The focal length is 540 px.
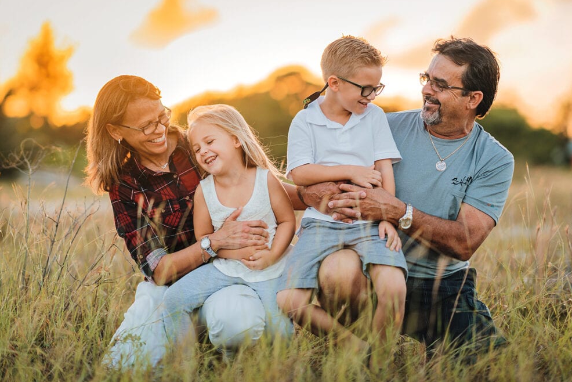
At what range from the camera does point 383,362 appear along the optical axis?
2.81 metres

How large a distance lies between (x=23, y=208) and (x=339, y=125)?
2.16 meters

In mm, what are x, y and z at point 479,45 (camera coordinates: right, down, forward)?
(1316, -989, 3644)

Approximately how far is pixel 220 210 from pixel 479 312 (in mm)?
1723

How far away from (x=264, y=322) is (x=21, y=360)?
1.33 meters

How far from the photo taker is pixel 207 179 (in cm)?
340

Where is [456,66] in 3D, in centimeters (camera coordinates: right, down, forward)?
(114, -83, 356)

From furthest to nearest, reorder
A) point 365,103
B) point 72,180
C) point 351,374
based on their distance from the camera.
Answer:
point 72,180, point 365,103, point 351,374

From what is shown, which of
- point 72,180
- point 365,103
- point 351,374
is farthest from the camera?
point 72,180

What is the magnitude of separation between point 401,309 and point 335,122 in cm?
117

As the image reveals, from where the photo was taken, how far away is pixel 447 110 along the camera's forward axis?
138 inches

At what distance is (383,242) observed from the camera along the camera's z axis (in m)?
3.10

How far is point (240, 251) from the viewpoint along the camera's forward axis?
3217mm

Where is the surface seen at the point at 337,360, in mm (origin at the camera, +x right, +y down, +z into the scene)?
(267, 882, 2786)

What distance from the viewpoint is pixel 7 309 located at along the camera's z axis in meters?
3.29

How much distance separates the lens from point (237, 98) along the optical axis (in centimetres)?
2196

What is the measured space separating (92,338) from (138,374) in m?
0.76

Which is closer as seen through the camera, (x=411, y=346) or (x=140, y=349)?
(x=140, y=349)

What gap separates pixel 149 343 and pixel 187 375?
69cm

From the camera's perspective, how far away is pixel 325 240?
10.4ft

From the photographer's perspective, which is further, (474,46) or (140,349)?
(474,46)

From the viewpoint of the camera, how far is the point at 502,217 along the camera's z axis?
831cm

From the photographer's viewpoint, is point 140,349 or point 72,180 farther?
point 72,180
